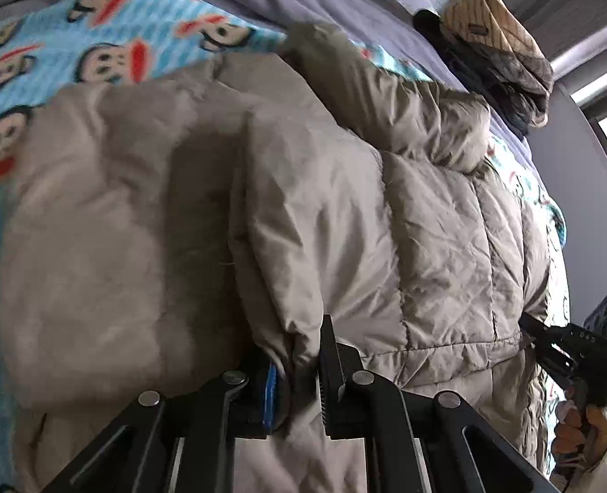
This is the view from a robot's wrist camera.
Point (149,87) — depth? (in millimetres) Tell me briefly. -> About 117 mm from the camera.
At what distance from the camera does point (408,440) appear? (in millimetres) Tell me briefly. -> Point (408,440) sits about 51 mm away.
Is point (502,331) less than 300 mm away from where the picture was taken? Yes or no? -> yes
Can you tell how far point (93,123) is from the camera? (in millimetres) Tell me briefly. -> Maybe 97 mm.
